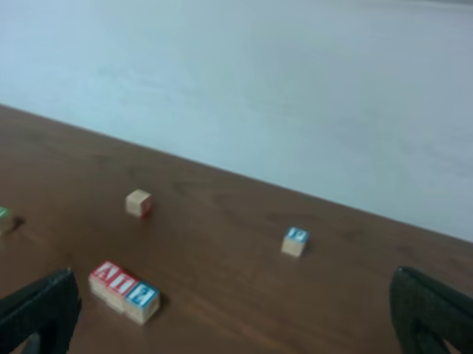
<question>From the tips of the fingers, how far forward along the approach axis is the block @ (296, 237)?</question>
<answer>Roughly 13.3 inches</answer>
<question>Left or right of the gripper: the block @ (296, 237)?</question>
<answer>Right</answer>
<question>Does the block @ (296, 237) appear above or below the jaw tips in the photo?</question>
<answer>Above</answer>
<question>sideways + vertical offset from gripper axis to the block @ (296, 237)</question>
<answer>4.0 inches right / 8.7 inches down</answer>
